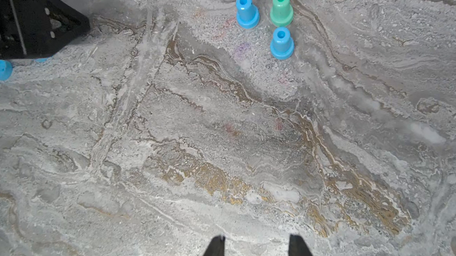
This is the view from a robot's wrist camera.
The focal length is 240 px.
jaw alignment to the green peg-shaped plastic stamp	Right 22 mm, then up 68 mm.
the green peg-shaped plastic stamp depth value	248 mm.
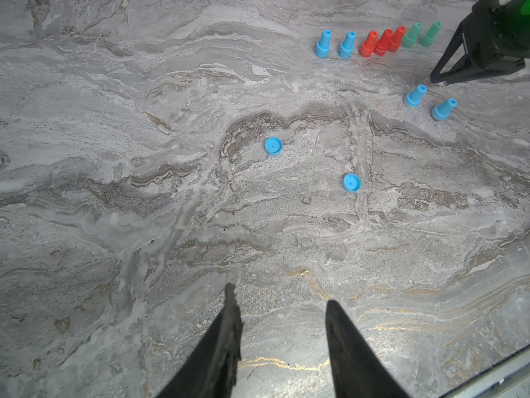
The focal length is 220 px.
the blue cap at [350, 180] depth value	336 mm.
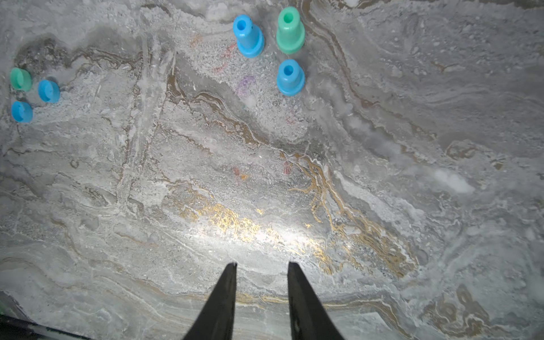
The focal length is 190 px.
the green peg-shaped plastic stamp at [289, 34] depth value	159 mm.
